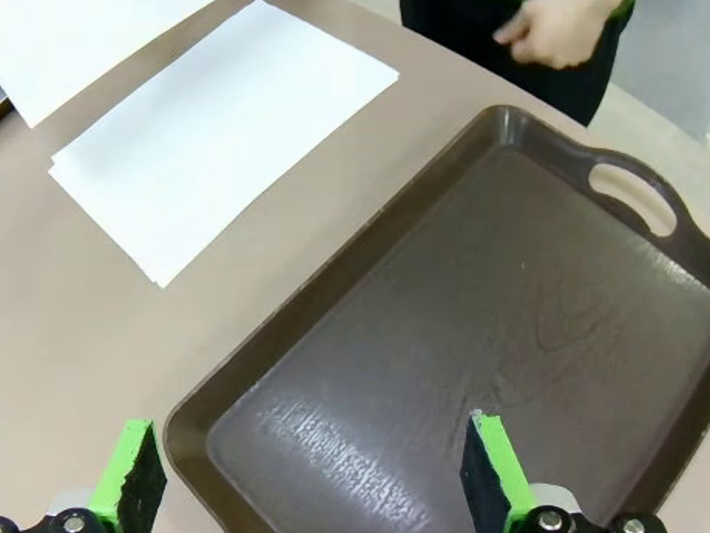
1. Which has the larger distance to the camera, the surface at (90, 524) or the surface at (496, 235)?
Measured from the camera, the farther of the surface at (90, 524) and the surface at (496, 235) is the surface at (496, 235).
2. Give the depth of the surface at (324, 329) relative to the camera. In meters, please.
The distance between the lens and the surface at (324, 329) is 0.401m.
3. what depth is the surface at (669, 85) at
In meters, please.
Measured from the camera, the surface at (669, 85) is 1.594m away.
4. Distance of the surface at (68, 240) relative to the surface at (324, 329), in meters?
The surface at (324, 329) and the surface at (68, 240) sit about 0.259m from each other.
5. Guess how far the surface at (68, 240) is from the lens. In meters, please.
The surface at (68, 240) has a depth from the camera of 0.466m.
